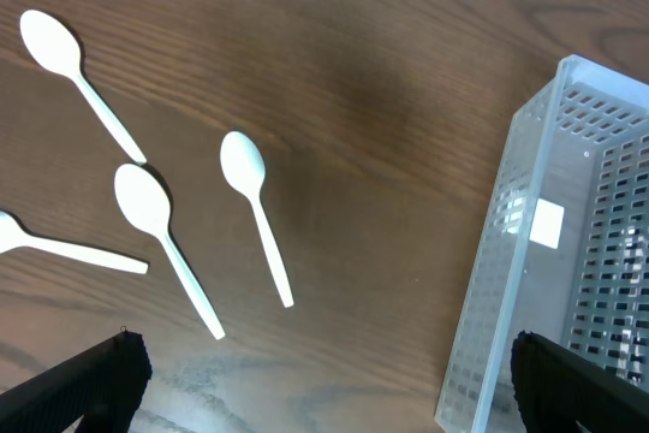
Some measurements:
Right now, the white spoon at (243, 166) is 0.28 m from the gripper tips.
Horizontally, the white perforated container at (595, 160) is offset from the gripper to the right.
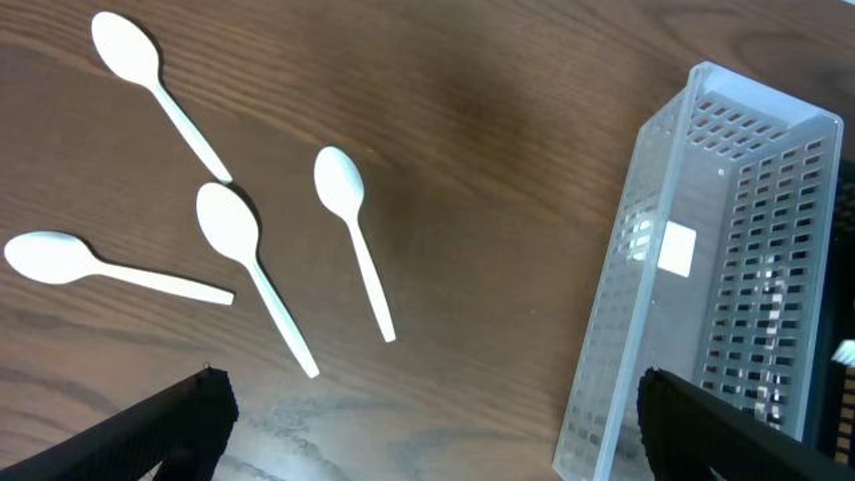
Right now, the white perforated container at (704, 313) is 0.38 m from the gripper tips.
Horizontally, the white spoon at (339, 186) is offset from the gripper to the left.
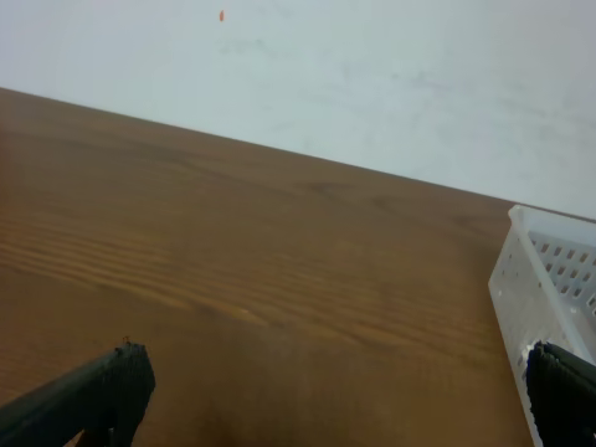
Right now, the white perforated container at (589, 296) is 0.41 m from the gripper tips.
